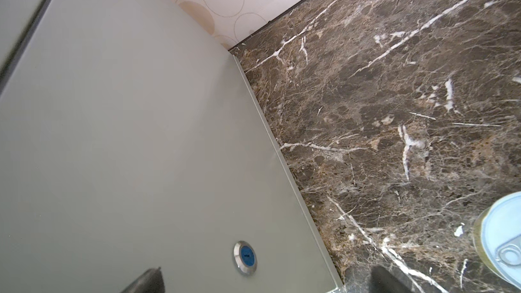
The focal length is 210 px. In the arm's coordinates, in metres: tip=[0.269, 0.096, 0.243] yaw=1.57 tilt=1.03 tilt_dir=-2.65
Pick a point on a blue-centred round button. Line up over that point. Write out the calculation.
Blue-centred round button: at (245, 258)
Where the gripper would land: (380, 260)
Gap right in the image ≈ -0.064 m
Gap up in the image ≈ 0.007 m
Image right, in the arm's axes = (cos(yaw), sin(yaw)) = (cos(1.57), sin(1.57)) = (0.001, 1.000)
Image up, in the arm's axes = (-sin(yaw), cos(yaw)) = (-1.000, 0.001)
Move = gap right × image right + gap up × image up = -0.064 × (0.001, 1.000) + 0.007 × (-1.000, 0.001) = (-0.007, -0.064) m
Goal = tip + move = (0.269, 0.096) + (-0.007, -0.064) = (0.262, 0.032) m
Length of the move = √((-0.007)² + (-0.064)²) = 0.064 m
Lined up before the move (within 0.02 m)? 0.064 ≥ 0.02, so no
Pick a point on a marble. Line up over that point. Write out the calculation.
Marble: at (424, 100)
Where the gripper would land: (380, 260)
Gap right in the image ≈ 0.089 m
Gap up in the image ≈ 0.182 m
Image right, in the arm's axes = (cos(yaw), sin(yaw)) = (cos(1.57), sin(1.57)) = (0.001, 1.000)
Image up, in the arm's axes = (-sin(yaw), cos(yaw)) = (-1.000, 0.001)
Move = gap right × image right + gap up × image up = 0.089 × (0.001, 1.000) + 0.182 × (-1.000, 0.001) = (-0.182, 0.089) m
Goal = tip + move = (0.269, 0.096) + (-0.182, 0.089) = (0.087, 0.185) m
Length of the move = √((-0.182)² + 0.089²) = 0.203 m
Lined up before the move (within 0.02 m)? 0.203 ≥ 0.02, so no
